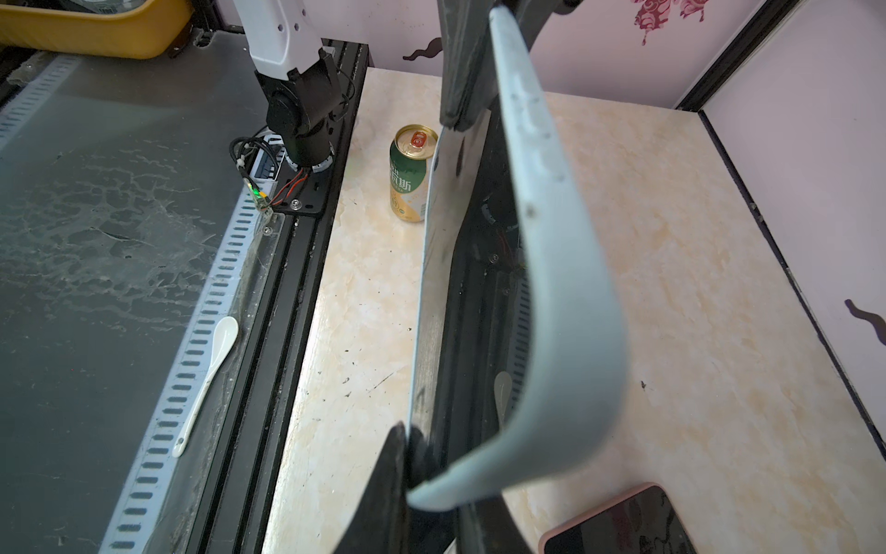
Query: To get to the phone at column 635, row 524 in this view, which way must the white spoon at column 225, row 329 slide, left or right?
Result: right
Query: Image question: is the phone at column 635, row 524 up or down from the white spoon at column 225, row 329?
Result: down
